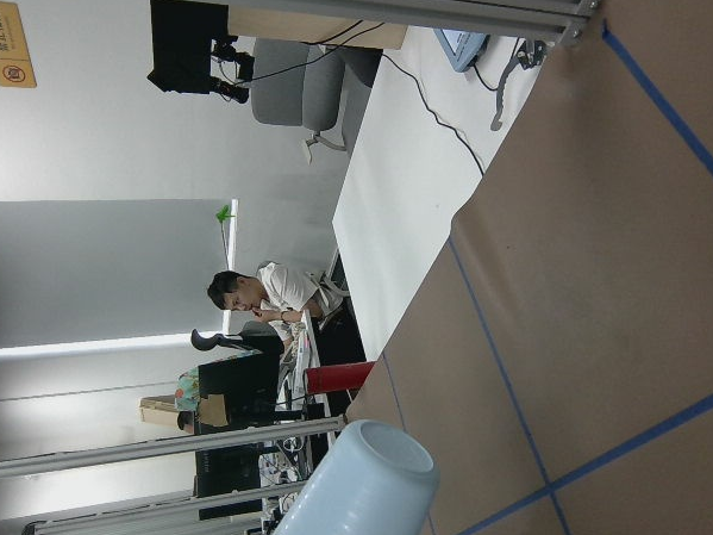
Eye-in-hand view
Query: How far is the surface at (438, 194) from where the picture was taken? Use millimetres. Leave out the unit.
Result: 1141
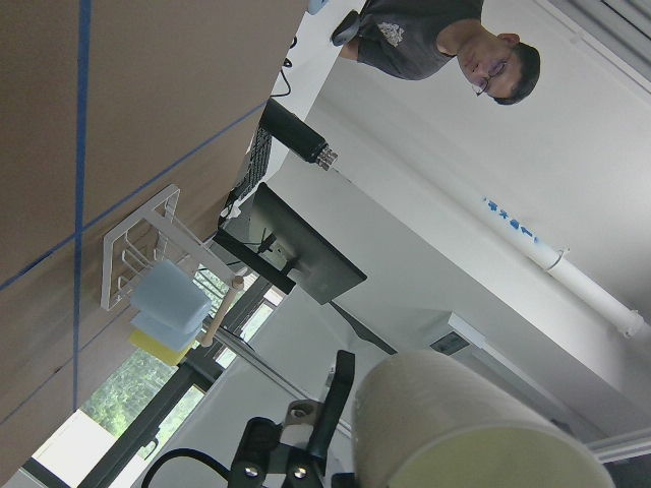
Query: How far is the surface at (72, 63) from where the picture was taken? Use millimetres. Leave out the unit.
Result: 350
